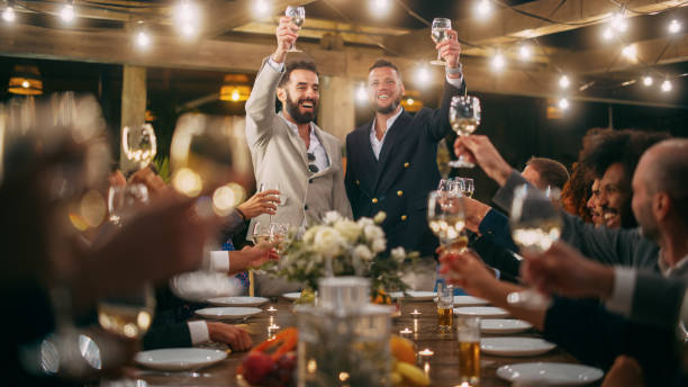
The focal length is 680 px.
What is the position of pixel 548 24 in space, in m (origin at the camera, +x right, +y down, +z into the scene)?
(1.82, -1.51, 6.04)

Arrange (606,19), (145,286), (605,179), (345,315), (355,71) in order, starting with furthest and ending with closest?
1. (355,71)
2. (606,19)
3. (605,179)
4. (345,315)
5. (145,286)

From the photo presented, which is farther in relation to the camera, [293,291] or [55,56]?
[55,56]

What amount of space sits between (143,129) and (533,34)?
14.9ft

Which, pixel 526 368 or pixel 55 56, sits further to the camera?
pixel 55 56

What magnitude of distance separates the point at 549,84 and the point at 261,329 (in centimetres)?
696

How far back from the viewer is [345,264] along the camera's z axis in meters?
1.66

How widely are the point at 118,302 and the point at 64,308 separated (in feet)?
0.55

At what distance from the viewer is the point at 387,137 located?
148 inches

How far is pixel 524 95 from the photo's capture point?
8250 mm

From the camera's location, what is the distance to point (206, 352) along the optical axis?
5.71 feet

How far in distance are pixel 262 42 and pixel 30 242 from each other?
6607 mm

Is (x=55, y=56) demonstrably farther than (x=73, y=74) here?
No

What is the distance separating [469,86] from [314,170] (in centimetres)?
452

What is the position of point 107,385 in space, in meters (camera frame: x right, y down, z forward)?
(-0.45, 0.36, 1.28)

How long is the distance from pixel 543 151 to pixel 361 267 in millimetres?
8961

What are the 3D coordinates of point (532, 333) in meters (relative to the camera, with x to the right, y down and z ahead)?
(0.60, 0.44, 2.15)

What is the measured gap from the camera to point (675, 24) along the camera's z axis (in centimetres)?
571

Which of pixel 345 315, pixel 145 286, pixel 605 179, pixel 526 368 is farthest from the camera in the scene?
pixel 605 179

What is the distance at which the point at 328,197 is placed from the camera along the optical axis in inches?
143

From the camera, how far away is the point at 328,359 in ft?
3.83

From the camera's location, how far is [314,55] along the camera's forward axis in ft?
21.8

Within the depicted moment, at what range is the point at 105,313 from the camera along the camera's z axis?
102 cm
